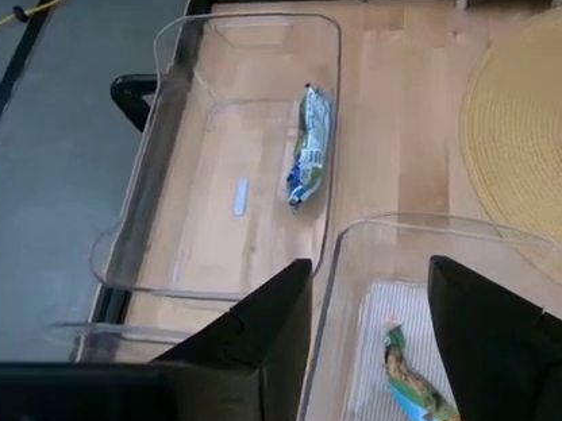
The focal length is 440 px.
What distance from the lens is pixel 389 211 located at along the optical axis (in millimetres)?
399

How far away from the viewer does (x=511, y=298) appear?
0.078 meters

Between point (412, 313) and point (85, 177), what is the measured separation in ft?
4.837

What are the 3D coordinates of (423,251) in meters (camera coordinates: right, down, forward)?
(0.125, 0.036, 0.372)

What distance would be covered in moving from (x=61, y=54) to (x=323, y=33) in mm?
1687

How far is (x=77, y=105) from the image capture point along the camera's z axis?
1725 millimetres

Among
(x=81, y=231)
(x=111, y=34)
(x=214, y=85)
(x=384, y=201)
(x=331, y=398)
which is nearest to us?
(x=331, y=398)

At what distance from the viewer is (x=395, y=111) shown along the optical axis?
0.445 m

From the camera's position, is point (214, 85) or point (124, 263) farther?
point (214, 85)

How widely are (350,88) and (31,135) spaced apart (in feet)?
5.226

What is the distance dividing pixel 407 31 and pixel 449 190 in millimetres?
208

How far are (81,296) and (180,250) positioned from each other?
114.2cm

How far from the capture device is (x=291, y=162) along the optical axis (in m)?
0.443

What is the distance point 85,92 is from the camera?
68.63 inches

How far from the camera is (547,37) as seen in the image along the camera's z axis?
1.444 ft

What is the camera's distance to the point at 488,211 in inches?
14.92

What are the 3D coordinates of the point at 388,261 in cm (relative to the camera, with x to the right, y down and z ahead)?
(9.4, 4.4, 37.4)

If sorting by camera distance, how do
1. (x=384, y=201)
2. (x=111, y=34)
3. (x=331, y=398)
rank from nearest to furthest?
(x=331, y=398) → (x=384, y=201) → (x=111, y=34)

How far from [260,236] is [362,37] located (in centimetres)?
26.5

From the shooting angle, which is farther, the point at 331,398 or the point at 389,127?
the point at 389,127

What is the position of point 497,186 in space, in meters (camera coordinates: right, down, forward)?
(0.202, -0.022, 0.386)

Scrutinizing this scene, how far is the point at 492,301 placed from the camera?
0.077m

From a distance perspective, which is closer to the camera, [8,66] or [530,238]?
[530,238]
